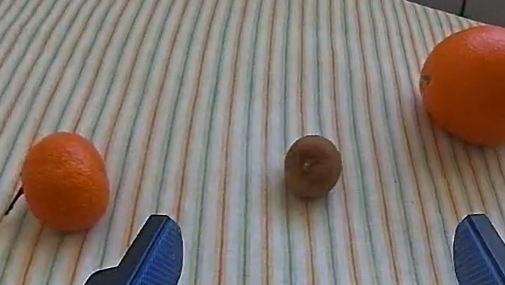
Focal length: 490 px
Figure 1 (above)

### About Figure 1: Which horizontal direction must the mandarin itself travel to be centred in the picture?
right

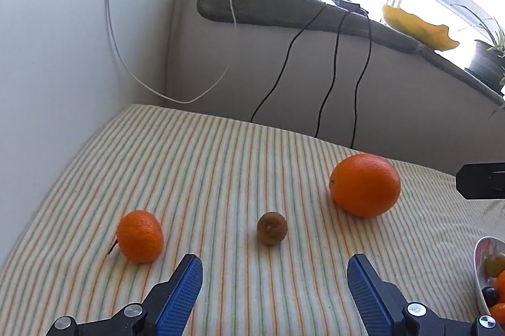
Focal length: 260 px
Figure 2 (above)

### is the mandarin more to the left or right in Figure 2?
left

